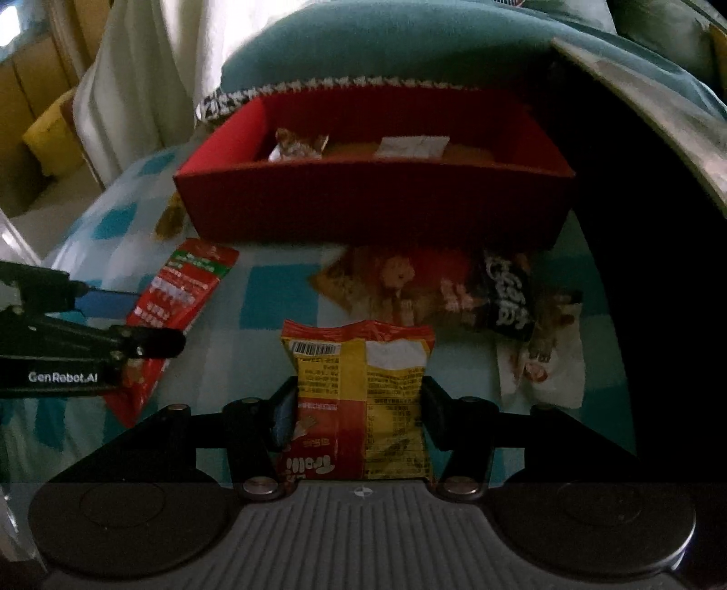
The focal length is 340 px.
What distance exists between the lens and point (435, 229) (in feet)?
0.750

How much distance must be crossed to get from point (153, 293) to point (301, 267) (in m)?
0.109

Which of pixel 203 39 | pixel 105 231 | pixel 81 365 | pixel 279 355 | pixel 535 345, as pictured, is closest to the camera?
pixel 81 365

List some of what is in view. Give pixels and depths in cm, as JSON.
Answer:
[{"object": "red box", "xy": [373, 204], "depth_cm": 21.6}, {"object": "yellow-red snack bag", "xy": [358, 400], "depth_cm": 12.4}, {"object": "white sachet", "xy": [411, 146], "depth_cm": 30.2}, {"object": "crinkled foil wrapper", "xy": [297, 145], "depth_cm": 30.6}]

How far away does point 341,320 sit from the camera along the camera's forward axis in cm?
22.1

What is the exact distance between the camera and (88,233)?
0.958ft

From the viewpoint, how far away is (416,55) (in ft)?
0.897

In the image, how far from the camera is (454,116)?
31.4cm

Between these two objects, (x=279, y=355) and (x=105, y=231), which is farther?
(x=105, y=231)

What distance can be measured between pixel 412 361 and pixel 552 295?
5.19 inches

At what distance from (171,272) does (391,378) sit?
166 millimetres

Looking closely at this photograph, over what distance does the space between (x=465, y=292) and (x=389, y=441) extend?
0.344ft

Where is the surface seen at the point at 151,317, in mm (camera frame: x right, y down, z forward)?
(-137, 8, 185)

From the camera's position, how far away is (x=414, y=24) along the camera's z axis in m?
0.255

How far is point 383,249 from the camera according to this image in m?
0.231

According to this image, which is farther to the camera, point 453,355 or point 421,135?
point 421,135

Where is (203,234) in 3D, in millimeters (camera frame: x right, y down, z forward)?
(-133, -58, 250)

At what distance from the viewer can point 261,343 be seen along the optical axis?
0.701 feet
